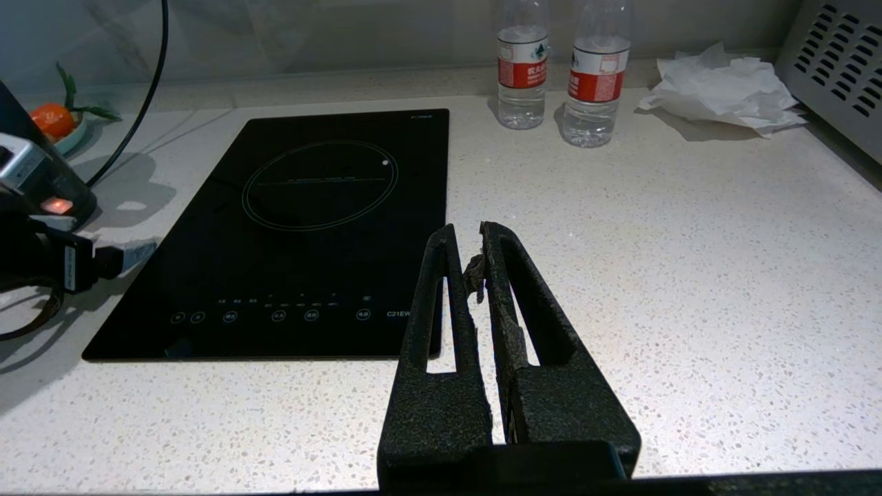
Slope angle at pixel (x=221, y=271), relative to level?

1°.

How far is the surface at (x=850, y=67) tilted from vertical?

1°.

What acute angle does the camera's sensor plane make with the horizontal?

46°.

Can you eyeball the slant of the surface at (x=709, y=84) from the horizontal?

3°.

